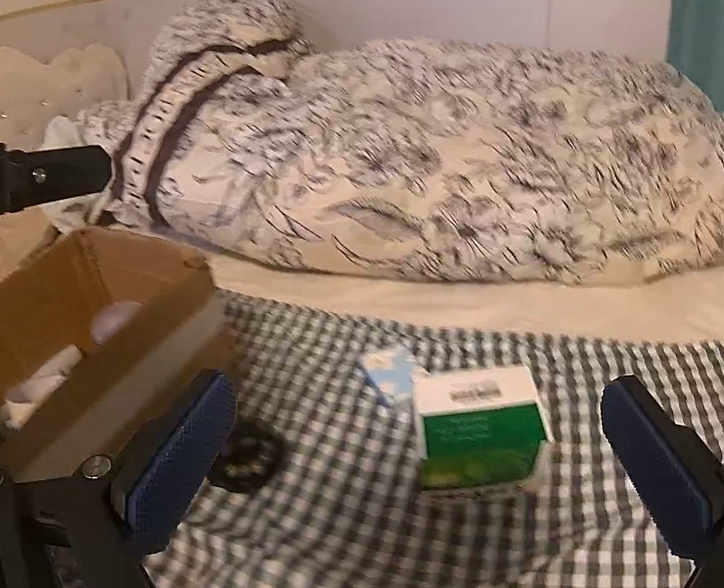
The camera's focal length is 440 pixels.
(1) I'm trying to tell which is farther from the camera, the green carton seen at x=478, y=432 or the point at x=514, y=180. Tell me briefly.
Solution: That would be the point at x=514, y=180.
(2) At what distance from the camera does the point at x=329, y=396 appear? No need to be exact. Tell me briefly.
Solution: The point at x=329, y=396 sits about 427 millimetres away.
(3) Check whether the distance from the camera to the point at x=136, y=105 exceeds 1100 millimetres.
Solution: no
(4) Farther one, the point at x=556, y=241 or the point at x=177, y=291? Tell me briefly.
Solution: Farther: the point at x=556, y=241
